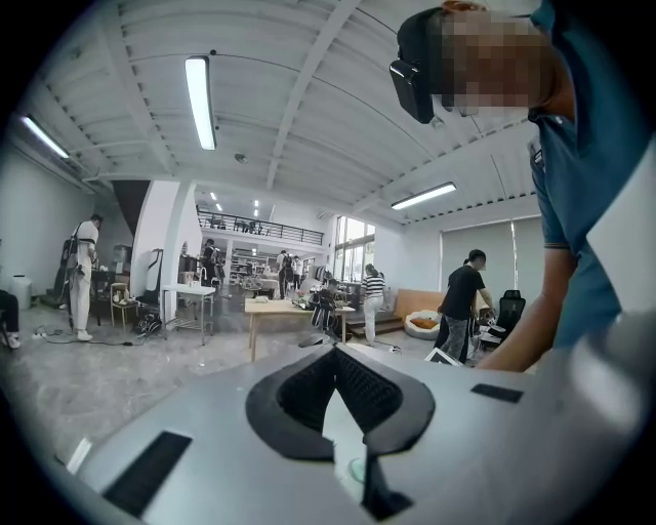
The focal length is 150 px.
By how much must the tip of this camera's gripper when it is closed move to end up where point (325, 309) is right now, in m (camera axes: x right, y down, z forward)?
(-0.063, 0.495, 1.729)

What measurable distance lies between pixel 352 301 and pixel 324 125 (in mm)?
4355

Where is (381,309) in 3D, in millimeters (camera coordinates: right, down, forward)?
(1630, 1418, 4635)

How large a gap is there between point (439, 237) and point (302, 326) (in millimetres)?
3933

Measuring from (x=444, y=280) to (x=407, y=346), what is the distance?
197.8cm

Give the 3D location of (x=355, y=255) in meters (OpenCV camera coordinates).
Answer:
(0.934, -0.309, 5.678)

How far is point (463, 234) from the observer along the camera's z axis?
2.986 metres

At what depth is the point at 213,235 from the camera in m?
4.440

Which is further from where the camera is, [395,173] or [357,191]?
[357,191]

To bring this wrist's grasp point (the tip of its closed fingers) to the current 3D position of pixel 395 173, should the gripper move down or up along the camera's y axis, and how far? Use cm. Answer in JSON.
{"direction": "up", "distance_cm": 151.1}

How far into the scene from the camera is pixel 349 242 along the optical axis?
5714mm

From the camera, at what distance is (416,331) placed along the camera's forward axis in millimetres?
2944

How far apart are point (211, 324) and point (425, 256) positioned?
499.3cm

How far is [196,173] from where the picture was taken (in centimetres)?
199.4

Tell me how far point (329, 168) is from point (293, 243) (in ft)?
10.548

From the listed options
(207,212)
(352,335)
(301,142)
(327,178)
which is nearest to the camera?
(301,142)

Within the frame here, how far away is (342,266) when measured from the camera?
5.718 m

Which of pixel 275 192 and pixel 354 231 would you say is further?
pixel 354 231

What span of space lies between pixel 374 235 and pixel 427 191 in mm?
3459

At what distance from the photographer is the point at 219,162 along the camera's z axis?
2.004m

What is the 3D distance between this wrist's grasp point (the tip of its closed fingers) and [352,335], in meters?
3.150

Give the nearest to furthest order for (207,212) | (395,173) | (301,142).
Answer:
(301,142), (395,173), (207,212)

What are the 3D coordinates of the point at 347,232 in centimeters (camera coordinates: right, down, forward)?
(67.9, -120.5, 573.8)

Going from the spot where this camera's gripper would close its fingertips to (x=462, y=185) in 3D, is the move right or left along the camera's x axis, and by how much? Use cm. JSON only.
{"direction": "right", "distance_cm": 232.2}

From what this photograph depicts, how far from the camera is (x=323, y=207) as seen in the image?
3.203 metres

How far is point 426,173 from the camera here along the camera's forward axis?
1899mm

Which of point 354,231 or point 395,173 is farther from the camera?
point 354,231
